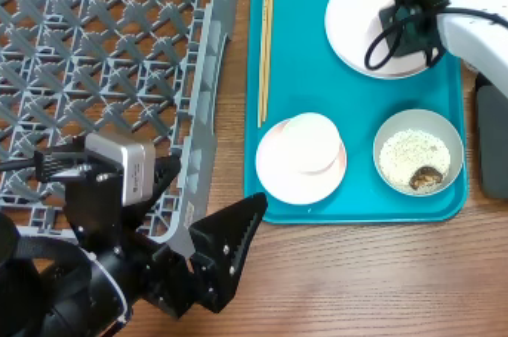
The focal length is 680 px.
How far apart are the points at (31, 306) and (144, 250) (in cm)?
7.4
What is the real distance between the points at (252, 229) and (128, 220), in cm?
8.8
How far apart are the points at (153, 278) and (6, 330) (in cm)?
9.9
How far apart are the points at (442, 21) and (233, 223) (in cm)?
30.7
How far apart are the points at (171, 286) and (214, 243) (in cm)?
4.3
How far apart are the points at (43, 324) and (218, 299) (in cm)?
10.9
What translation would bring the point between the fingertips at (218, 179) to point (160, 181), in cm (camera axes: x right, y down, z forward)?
-5.0, 0.3, 1.8
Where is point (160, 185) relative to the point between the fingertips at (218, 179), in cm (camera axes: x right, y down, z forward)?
-5.0, 0.7, 1.7
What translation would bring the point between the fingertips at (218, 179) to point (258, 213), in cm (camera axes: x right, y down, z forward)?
3.6, 2.1, -3.6
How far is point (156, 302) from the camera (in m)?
0.474
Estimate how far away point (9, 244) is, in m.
0.361
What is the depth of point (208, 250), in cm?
44.0
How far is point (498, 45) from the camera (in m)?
0.590
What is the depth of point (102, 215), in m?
0.465
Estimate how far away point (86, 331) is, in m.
0.428
